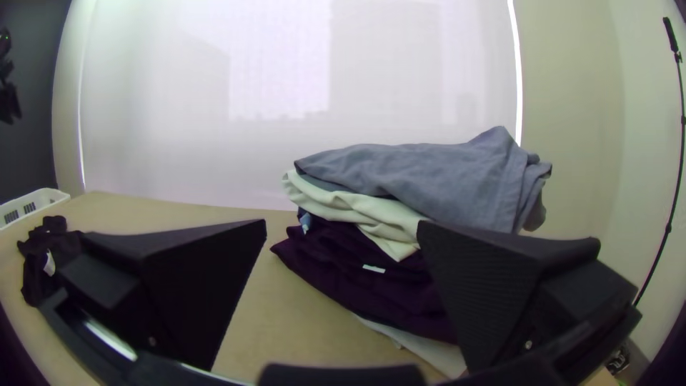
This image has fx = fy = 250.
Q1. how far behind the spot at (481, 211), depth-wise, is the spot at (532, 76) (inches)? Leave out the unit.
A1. 17.9

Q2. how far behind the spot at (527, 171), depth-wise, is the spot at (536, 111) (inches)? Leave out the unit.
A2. 18.2

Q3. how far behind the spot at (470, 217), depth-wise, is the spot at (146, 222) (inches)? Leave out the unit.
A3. 9.8

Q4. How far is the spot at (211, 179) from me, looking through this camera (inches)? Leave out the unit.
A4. 26.9

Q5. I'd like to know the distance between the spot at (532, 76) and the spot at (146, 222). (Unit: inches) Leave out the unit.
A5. 46.8

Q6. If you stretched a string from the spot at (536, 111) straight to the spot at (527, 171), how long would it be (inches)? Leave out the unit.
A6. 27.7

